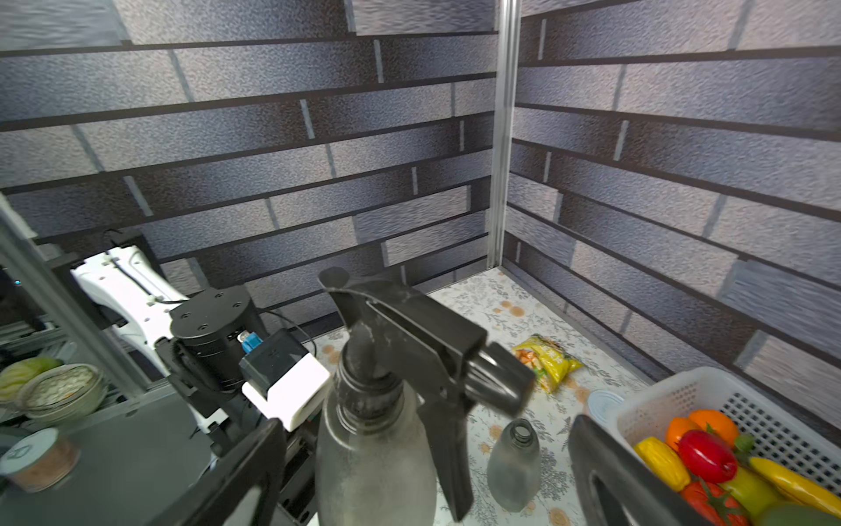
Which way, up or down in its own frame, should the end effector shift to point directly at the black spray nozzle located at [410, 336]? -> up
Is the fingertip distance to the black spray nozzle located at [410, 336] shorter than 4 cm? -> yes
